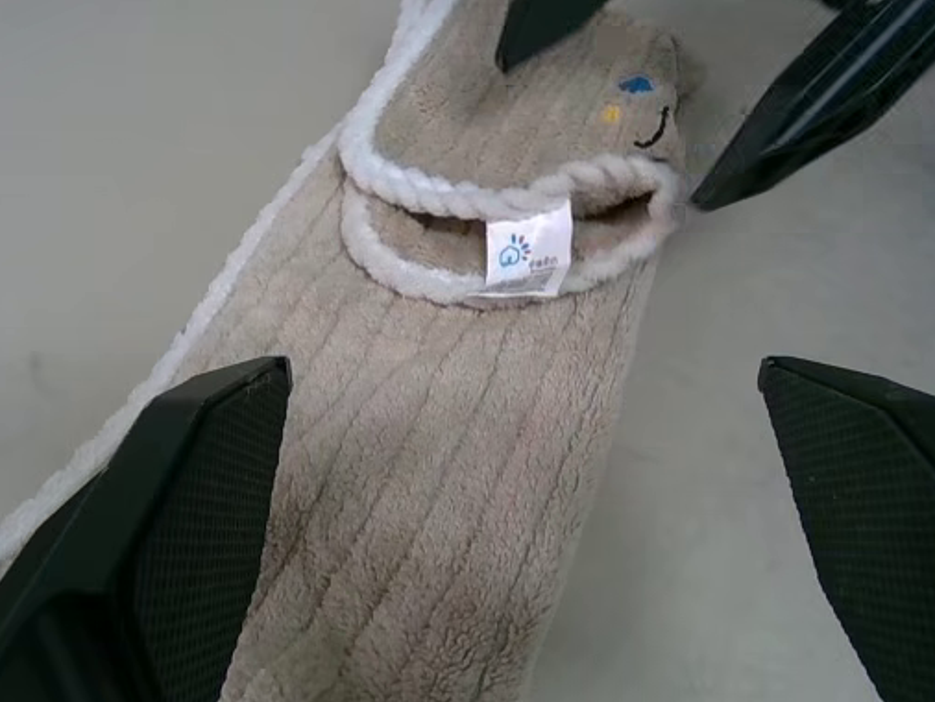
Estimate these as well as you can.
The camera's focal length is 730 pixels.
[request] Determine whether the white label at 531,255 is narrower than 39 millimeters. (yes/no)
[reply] yes
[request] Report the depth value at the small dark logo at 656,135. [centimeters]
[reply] 23.4 centimeters
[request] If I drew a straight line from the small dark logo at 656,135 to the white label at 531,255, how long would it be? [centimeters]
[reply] 7.3 centimeters
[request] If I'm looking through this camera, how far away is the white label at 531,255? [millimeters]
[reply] 196 millimeters
